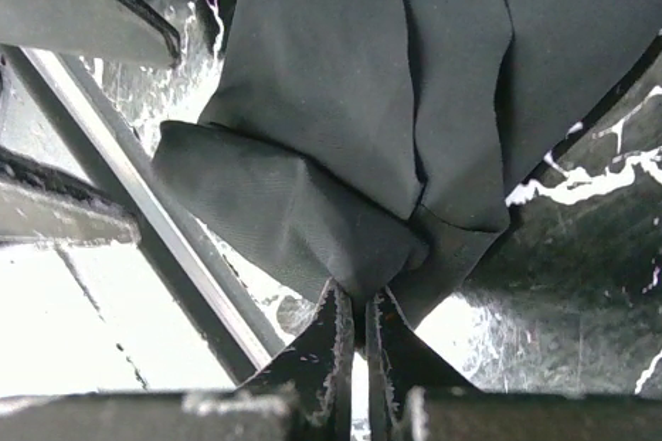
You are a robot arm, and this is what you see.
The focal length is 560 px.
Operator: How far does the hand have to reach forward to get level with the black fabric near (414, 6)?
Robot: 35 millimeters.
Operator: How far do I shift left or right to line up with the black fabric near (414, 6)?
Robot: Right: 12 millimeters.
